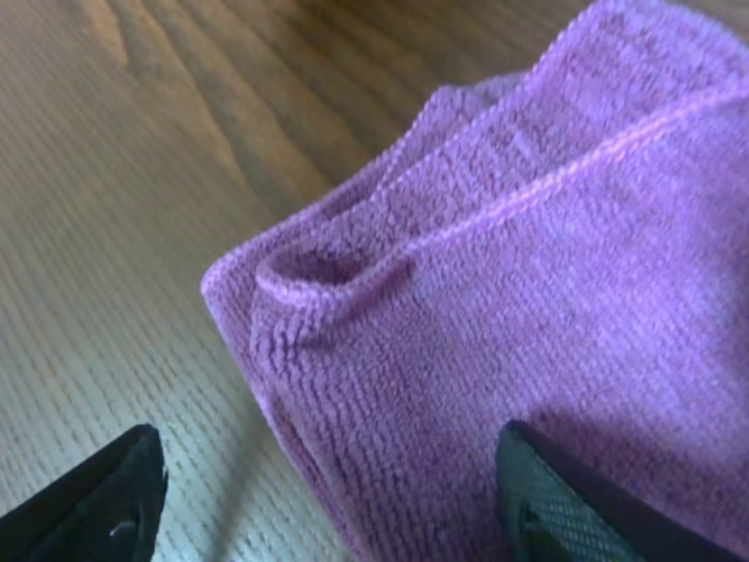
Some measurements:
Camera frame vertical offset sign from the gripper's centerline for the purple cloth at pixel (x=553, y=273) - up
left or right from the fingertips to the purple cloth at pixel (x=553, y=273) - right
fingers to the purple cloth at pixel (x=553, y=273) forward along the approach axis - 3.0 centimetres
